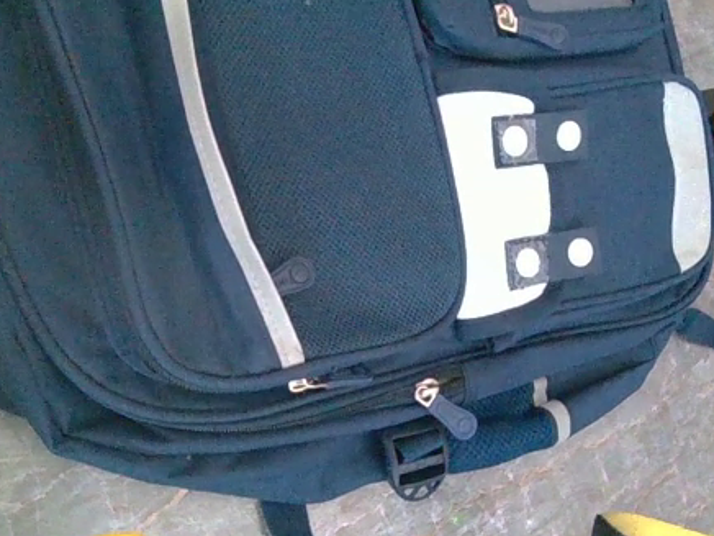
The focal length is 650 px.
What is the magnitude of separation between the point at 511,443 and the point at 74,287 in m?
0.22

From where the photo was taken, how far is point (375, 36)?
293mm

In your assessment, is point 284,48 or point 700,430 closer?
point 284,48

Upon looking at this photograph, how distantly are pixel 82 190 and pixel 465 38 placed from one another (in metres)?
0.19

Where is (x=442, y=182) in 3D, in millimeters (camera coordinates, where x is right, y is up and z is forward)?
(38, 38, 291)

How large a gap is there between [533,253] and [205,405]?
0.18 m

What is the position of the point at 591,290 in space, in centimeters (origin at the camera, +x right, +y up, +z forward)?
(12.5, -1.2, 34.1)

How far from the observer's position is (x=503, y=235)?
0.32m

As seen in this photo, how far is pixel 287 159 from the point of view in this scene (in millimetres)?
267

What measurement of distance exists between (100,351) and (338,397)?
99 millimetres

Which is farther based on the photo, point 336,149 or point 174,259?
point 336,149

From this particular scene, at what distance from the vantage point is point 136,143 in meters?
0.22

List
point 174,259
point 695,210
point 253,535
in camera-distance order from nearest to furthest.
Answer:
1. point 174,259
2. point 253,535
3. point 695,210

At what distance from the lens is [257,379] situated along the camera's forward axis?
0.768 ft

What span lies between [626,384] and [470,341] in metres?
0.13

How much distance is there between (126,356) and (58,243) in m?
0.04

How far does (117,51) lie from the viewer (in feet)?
0.73

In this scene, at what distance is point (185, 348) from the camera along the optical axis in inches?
8.82

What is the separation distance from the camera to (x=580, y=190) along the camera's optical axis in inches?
13.39

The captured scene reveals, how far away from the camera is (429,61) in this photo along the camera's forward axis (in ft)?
1.02

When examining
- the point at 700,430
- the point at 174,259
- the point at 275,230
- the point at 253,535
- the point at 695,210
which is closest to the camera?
the point at 174,259

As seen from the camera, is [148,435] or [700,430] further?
[700,430]

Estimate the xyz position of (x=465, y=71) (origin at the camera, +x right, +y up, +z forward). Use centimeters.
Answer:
(5.2, 9.3, 31.2)
